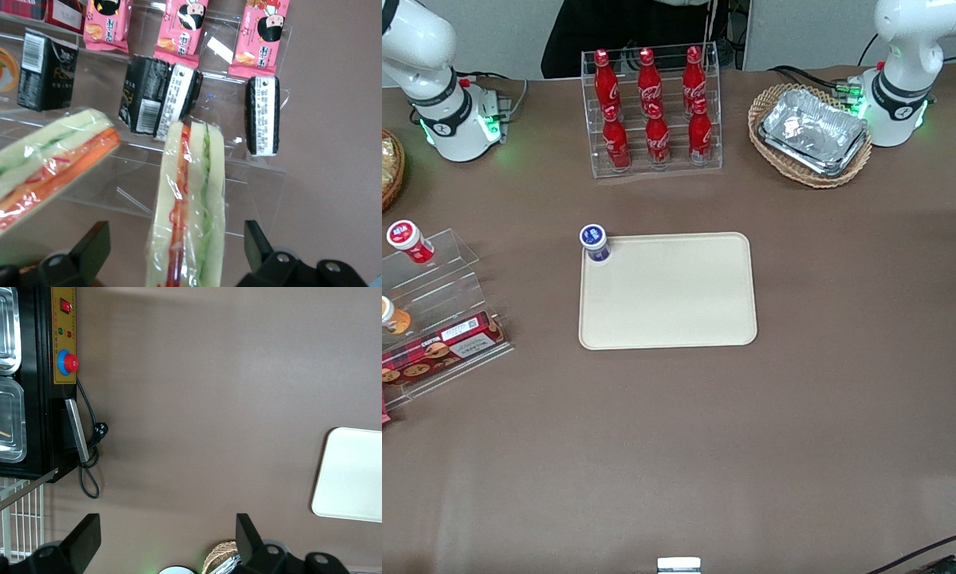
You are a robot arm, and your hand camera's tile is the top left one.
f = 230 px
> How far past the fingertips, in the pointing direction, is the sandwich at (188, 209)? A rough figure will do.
Close to 1 centimeter.
